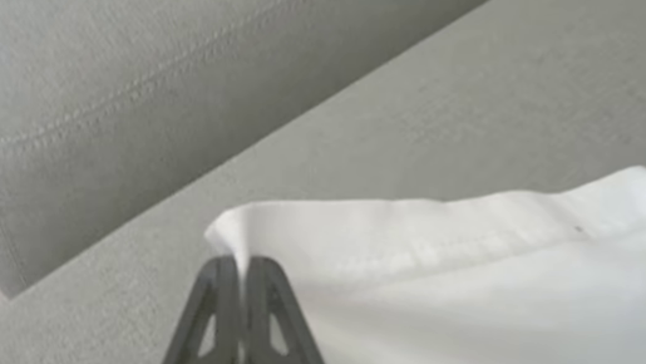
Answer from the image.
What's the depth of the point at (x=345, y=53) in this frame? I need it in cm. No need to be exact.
46 centimeters

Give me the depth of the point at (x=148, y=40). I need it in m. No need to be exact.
0.40 meters

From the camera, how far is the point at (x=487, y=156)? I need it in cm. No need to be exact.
28 centimeters

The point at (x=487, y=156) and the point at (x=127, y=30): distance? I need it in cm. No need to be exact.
25 centimeters

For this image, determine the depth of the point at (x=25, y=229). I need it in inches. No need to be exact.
15 inches

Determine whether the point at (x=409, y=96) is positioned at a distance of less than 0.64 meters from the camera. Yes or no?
yes

